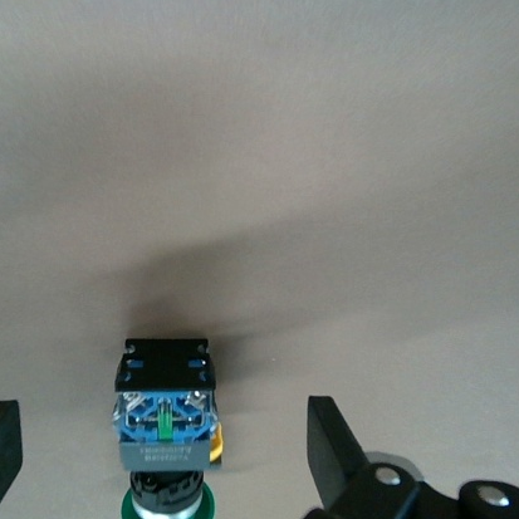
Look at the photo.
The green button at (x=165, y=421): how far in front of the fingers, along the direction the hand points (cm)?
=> Along the tool axis, the green button at (x=165, y=421) sits beyond the tool tip by 0.7 cm.
